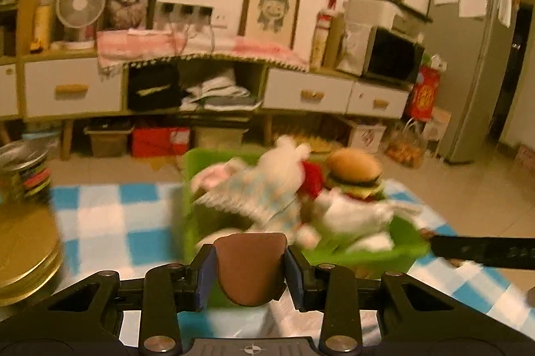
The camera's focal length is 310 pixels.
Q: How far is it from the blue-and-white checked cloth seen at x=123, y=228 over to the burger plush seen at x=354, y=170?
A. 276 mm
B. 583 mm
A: A
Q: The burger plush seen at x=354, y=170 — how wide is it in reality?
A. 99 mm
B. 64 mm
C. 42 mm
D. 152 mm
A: B
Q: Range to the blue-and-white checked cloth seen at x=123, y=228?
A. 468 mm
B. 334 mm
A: B
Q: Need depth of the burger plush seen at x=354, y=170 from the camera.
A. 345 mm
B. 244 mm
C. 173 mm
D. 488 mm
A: A
